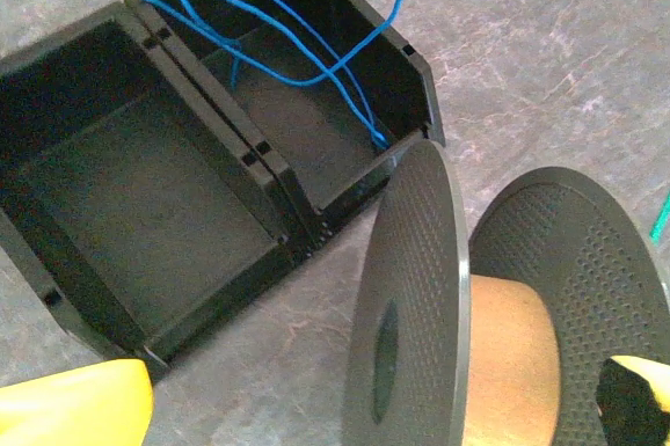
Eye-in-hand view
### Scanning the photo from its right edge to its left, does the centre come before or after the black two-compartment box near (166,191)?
before

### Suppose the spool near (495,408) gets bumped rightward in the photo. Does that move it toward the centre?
no

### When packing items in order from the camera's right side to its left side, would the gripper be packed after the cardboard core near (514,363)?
yes

